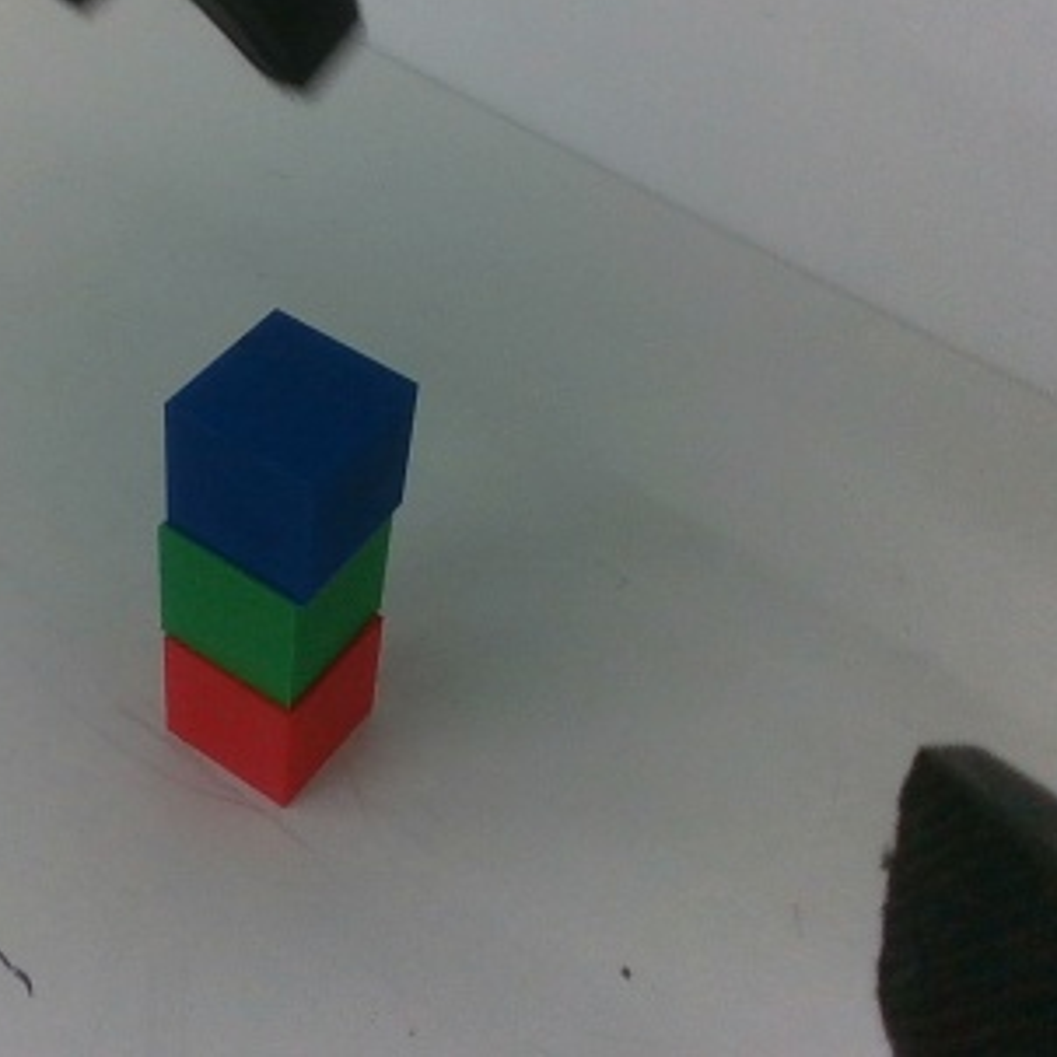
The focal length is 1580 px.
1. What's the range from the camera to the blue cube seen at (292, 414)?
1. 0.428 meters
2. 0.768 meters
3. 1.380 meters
1. 0.428 meters
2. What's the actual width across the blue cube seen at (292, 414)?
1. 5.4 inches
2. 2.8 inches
2. 2.8 inches
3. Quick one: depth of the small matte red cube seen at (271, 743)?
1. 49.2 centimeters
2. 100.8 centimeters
1. 49.2 centimeters
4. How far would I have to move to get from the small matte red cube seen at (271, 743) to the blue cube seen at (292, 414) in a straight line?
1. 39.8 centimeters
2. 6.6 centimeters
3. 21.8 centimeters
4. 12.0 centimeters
4. 12.0 centimeters
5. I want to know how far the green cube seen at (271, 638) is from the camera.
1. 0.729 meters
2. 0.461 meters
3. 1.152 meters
2. 0.461 meters
